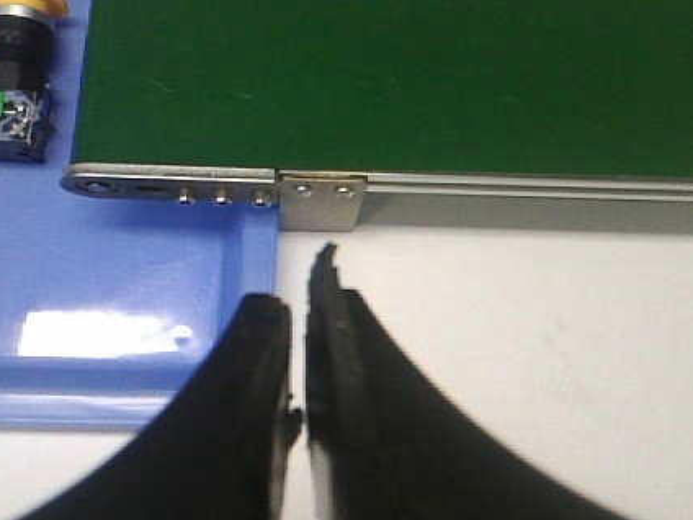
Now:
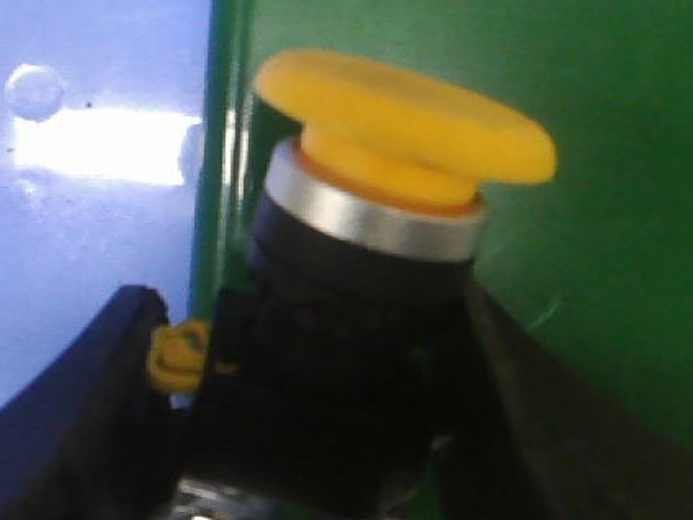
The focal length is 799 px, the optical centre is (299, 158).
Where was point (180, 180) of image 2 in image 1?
hidden
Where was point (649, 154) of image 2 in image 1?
out of view
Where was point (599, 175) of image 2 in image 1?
out of view
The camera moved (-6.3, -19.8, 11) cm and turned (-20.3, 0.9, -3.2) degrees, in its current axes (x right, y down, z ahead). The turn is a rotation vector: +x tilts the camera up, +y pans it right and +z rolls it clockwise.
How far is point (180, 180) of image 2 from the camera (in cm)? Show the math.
In image 1: hidden, so can't triangulate
Estimated depth: about 23.4 cm
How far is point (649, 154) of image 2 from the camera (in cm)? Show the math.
In image 1: out of view, so can't triangulate
Estimated depth: about 17.1 cm
